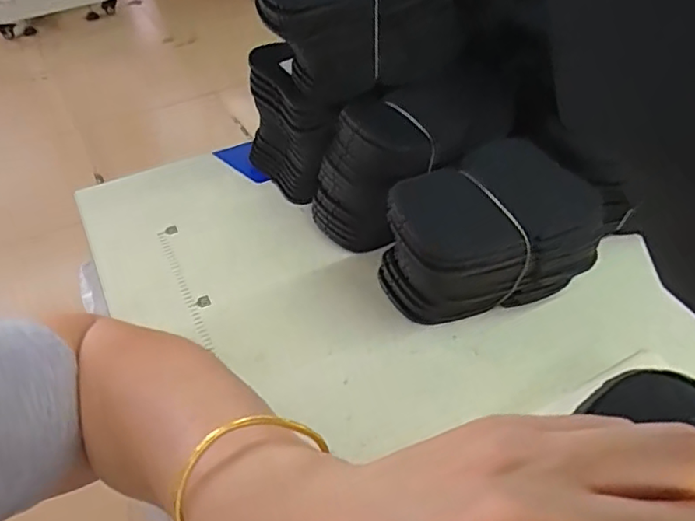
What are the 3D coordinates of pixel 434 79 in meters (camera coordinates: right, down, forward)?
(0.076, -0.159, 0.524)

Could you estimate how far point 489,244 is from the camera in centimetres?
40.7

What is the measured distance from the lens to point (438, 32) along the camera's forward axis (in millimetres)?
497

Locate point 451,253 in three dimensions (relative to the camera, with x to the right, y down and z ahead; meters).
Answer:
(0.069, -0.005, 0.398)

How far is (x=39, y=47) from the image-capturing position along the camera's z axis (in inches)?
91.42

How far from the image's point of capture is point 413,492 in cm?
15.6

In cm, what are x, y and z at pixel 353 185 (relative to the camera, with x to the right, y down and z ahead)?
(0.5, -6.5, 50.8)

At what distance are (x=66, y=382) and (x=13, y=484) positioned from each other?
0.160 ft

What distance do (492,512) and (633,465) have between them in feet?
0.12

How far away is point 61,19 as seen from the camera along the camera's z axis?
2.49m

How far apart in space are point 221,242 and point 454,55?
26.5 centimetres

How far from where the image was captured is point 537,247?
41.2cm

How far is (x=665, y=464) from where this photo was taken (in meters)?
0.15

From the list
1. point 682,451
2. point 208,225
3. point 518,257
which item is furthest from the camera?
point 208,225

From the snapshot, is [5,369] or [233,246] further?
[233,246]

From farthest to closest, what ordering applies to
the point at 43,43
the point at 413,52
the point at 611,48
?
the point at 43,43, the point at 413,52, the point at 611,48

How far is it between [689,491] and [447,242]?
0.27 m

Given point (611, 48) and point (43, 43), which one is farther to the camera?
point (43, 43)

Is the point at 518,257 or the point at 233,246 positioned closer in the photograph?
the point at 518,257

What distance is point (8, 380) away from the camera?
0.26 meters

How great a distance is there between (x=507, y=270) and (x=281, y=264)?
0.19 metres

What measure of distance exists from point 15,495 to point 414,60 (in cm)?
42.6

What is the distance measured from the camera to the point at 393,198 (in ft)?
1.40
